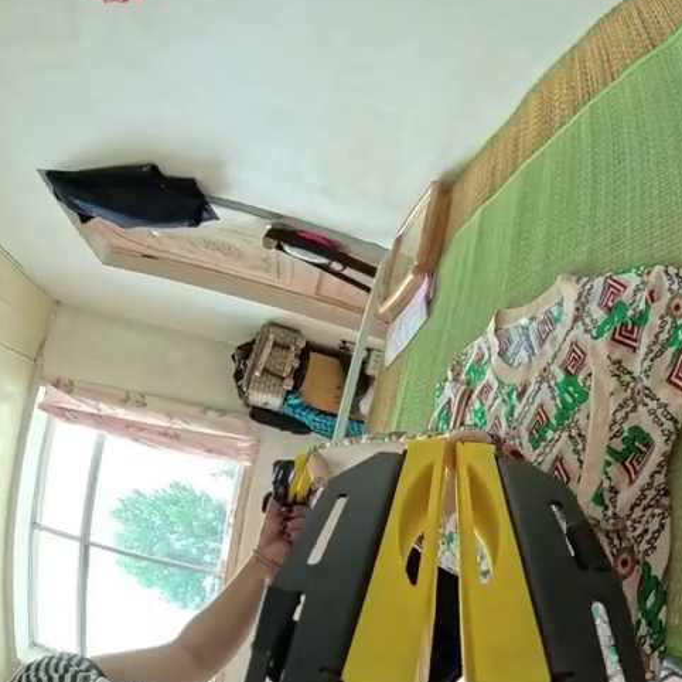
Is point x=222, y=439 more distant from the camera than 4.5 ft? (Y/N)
Y
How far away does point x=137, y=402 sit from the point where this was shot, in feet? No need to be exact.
10
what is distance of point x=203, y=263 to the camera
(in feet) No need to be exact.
8
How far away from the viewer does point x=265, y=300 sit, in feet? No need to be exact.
8
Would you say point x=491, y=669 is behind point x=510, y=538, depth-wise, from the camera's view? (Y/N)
N
